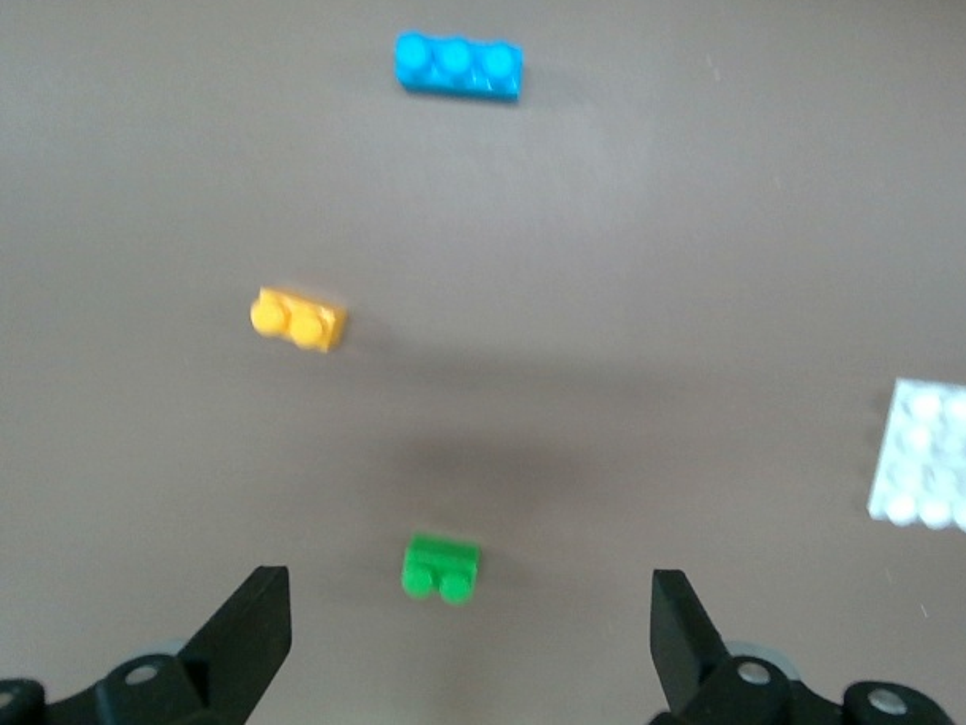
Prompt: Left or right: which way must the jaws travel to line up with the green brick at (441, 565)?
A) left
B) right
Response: A

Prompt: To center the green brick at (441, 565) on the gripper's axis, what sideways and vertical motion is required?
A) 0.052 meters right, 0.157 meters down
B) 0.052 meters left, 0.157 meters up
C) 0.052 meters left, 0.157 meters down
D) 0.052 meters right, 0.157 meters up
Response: C

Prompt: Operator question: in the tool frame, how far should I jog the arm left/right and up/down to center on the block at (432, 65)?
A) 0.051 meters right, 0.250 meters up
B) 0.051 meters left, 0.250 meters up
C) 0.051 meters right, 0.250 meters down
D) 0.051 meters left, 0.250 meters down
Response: B

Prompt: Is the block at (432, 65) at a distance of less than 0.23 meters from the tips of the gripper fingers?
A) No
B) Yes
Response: A

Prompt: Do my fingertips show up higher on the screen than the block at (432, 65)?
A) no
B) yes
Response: A

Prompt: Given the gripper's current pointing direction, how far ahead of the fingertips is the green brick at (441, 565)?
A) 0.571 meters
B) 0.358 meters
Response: B

